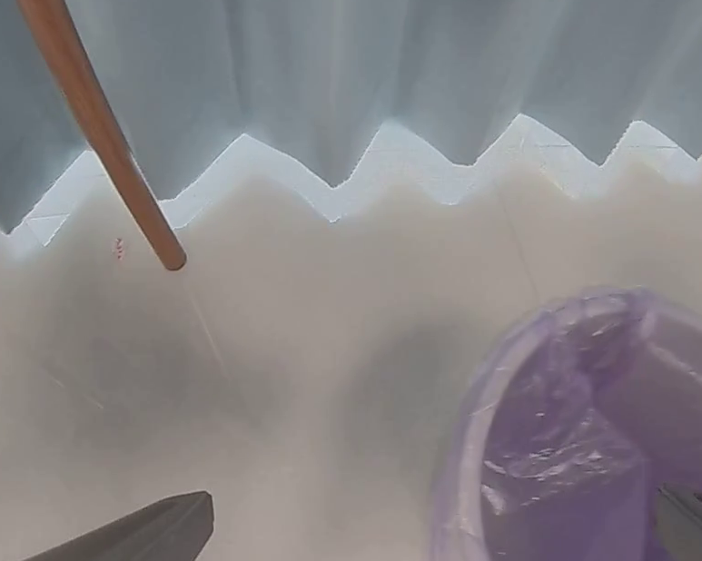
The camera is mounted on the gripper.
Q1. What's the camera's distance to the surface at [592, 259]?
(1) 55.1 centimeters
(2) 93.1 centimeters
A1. 1

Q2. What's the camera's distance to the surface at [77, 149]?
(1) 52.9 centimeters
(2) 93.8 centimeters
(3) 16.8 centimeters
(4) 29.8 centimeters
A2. 1

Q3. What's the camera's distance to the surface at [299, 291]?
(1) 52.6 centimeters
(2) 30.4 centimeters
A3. 1

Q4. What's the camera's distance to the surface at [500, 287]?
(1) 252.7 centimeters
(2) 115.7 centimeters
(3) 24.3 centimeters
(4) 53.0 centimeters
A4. 4

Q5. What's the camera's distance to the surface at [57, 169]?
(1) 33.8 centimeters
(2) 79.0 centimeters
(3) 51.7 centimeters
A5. 3

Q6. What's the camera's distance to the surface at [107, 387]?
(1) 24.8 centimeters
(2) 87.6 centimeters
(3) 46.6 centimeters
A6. 3

